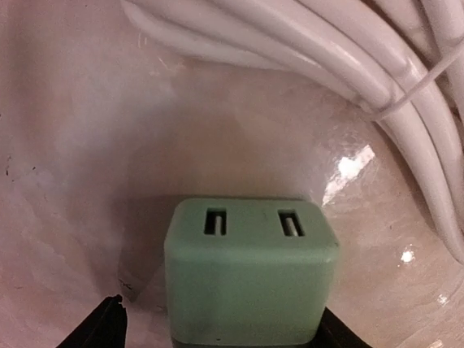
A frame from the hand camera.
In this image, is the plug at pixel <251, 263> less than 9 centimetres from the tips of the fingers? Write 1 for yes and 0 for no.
1
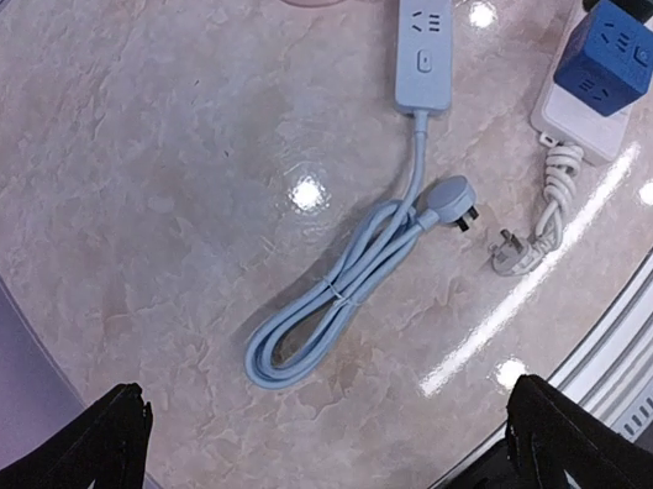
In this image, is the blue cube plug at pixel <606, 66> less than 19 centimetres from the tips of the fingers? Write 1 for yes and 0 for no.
0
